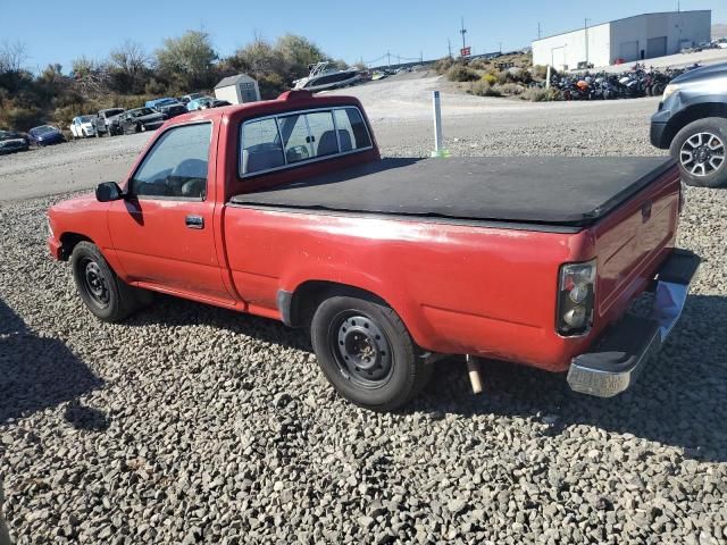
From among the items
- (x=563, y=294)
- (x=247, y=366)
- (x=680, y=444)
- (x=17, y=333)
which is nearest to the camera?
(x=563, y=294)

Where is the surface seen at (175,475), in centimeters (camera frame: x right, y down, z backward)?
(-103, 111, -318)

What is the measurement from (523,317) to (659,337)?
832 millimetres

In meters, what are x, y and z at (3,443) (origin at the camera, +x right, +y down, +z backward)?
(-2.27, 1.08, -3.67)

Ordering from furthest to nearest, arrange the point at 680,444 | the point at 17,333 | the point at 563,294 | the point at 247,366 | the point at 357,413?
the point at 17,333, the point at 247,366, the point at 357,413, the point at 680,444, the point at 563,294

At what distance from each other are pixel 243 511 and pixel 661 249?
2840 millimetres

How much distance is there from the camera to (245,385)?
3980mm

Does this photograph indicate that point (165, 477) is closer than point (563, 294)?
No

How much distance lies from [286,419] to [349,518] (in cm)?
93

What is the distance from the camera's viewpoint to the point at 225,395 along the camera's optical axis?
3898 mm

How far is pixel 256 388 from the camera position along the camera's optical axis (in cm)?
393

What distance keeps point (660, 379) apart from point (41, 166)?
24449 millimetres

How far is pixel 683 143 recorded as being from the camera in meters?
7.30

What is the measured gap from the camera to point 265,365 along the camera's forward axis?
422 cm

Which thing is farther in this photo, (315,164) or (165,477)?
(315,164)

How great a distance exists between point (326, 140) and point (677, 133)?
525 centimetres

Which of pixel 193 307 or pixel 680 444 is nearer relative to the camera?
pixel 680 444

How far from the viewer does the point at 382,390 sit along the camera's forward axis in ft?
11.2

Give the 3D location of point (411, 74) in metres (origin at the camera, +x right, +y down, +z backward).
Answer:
(4.99, -20.47, -59.91)

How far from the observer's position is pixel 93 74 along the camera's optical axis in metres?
59.8

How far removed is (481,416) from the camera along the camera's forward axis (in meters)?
3.36

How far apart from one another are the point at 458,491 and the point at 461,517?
0.56ft

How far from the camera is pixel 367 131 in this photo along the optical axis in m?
5.17
